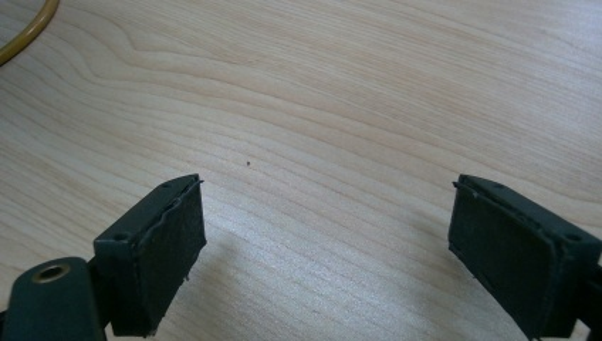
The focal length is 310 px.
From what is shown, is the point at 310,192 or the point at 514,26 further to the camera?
the point at 514,26

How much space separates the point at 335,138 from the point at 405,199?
1.52 inches

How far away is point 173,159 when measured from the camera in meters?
0.130

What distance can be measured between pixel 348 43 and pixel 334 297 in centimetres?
12.8

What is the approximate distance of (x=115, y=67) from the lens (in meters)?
0.160

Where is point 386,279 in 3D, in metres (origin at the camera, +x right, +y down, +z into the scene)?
(0.029, 0.037, 0.105)

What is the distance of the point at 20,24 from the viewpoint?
18.1 cm

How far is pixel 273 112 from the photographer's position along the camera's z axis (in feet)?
0.467

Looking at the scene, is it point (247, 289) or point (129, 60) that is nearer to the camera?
point (247, 289)

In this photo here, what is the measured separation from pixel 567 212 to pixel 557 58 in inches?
3.42

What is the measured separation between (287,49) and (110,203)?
0.112 metres

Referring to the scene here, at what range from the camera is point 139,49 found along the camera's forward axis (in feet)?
0.546

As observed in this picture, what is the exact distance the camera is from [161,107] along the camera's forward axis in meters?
0.146

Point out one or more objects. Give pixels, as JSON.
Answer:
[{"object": "ring", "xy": [23, 31]}]

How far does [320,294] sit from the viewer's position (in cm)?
10.4

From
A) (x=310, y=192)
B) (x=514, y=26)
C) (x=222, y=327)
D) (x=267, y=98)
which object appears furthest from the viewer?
(x=514, y=26)

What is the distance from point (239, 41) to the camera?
0.550 ft

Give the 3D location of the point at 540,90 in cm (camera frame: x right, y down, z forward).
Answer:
(11.2, -3.7, 14.3)
